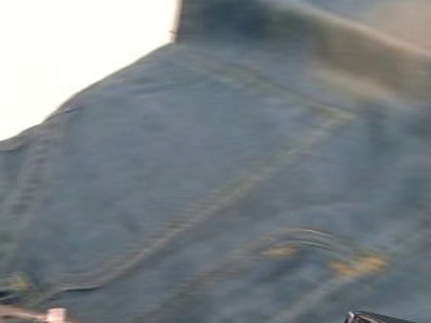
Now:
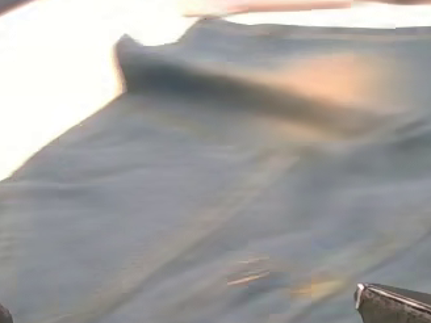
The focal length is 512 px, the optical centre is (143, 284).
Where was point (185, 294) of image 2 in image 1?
[212, 262]
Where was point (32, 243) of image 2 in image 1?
[58, 193]
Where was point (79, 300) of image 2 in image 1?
[99, 258]
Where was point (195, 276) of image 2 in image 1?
[225, 242]
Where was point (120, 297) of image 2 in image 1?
[142, 258]
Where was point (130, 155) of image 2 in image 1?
[173, 104]
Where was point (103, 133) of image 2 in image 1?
[146, 77]
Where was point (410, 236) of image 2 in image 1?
out of view
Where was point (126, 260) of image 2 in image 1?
[154, 219]
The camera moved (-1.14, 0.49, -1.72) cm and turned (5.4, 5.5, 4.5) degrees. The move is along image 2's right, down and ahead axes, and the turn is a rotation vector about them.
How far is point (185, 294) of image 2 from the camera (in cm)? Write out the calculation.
In image 1: (212, 262)
Lens distortion: small
With the camera's turn undone = (212, 262) rotated by (-5.4, -5.5, -4.5) degrees = (162, 307)
Parallax in x = 162 - 185 = -23 px
Pixels from centre = 162 - 143 = 19 px
Depth = (focal length * move right - pixels from centre * move ahead) / parallax = (512 * (-1.14) - 19 * (-1.72)) / (-23) = (-583.68 - (-32.68)) / (-23) = -551 / (-23) = 24.0 cm
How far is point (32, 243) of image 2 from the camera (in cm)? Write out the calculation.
In image 1: (58, 193)
Lens distortion: small
With the camera's turn undone = (58, 193) rotated by (-5.4, -5.5, -4.5) degrees = (3, 250)
Parallax in x = 3 - 32 = -29 px
Pixels from centre = 3 - 143 = -140 px
Depth = (focal length * move right - pixels from centre * move ahead) / parallax = (512 * (-1.14) - (-140) * (-1.72)) / (-29) = (-583.68 - 240.8) / (-29) = -824.48 / (-29) = 28.4 cm
